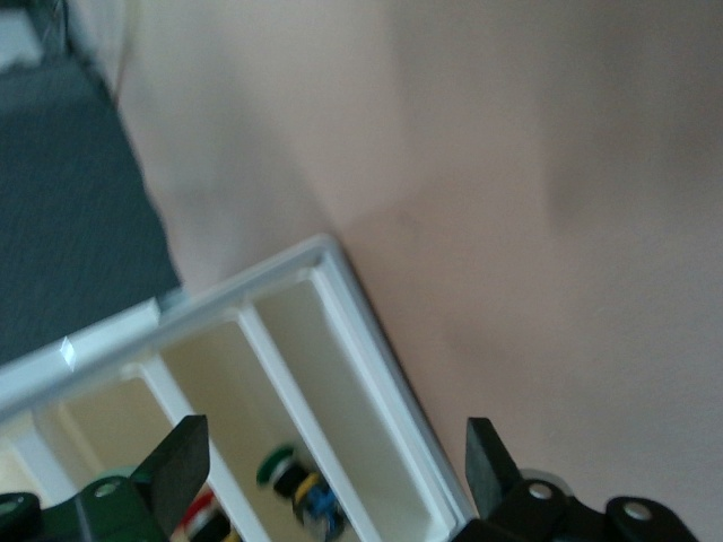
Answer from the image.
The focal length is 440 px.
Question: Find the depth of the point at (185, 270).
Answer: approx. 67.2 centimetres

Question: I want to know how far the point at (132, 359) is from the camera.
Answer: approx. 25.0 centimetres

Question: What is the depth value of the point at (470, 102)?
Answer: approx. 21.3 centimetres

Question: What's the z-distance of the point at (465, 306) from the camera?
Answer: approx. 27.4 centimetres

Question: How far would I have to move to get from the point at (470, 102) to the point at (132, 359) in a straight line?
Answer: approx. 23.1 centimetres

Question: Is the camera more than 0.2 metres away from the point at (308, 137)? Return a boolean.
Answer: true

